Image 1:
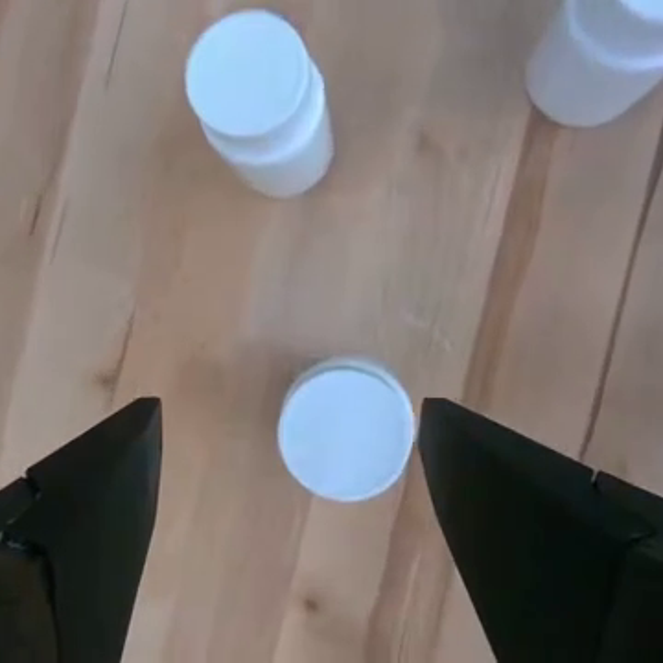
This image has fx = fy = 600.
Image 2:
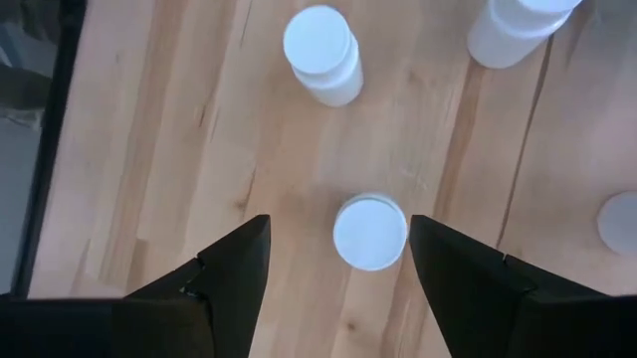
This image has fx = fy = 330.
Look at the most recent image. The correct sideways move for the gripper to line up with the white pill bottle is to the right.
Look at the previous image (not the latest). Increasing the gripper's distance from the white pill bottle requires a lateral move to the left.
